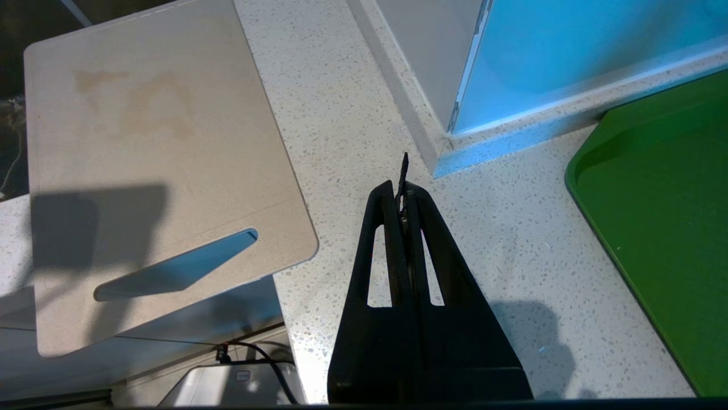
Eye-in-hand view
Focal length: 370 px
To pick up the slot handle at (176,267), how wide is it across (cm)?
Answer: 3.1 cm
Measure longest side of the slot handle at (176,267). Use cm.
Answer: 13.7 cm
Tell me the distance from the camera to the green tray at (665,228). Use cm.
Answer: 33.1 cm
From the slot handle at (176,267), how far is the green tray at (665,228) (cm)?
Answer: 44.7 cm
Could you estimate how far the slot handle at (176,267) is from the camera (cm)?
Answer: 33.3 cm
